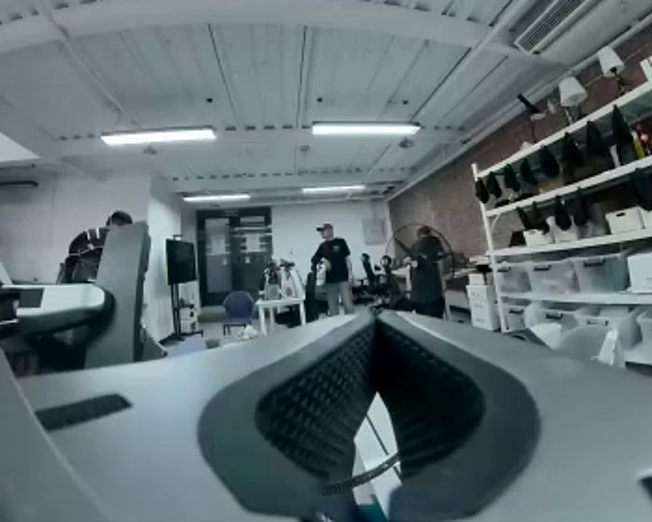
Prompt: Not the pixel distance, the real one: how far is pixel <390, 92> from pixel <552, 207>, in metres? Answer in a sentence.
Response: The straight-line distance between pixel <390, 92> and pixel <552, 207> is 2.229 metres.

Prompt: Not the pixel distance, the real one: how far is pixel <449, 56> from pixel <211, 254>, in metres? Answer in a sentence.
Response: The straight-line distance between pixel <449, 56> and pixel <211, 254> is 5.991 metres.

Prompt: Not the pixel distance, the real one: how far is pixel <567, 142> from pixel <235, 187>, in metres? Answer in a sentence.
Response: The straight-line distance between pixel <567, 142> and pixel <235, 187> is 5.532 metres.

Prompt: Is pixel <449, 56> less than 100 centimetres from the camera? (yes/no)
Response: No.

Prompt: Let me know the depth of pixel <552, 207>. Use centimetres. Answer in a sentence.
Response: The estimated depth of pixel <552, 207> from the camera is 214.6 centimetres.

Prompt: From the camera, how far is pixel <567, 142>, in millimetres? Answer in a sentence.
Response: The range from the camera to pixel <567, 142> is 1513 millimetres.

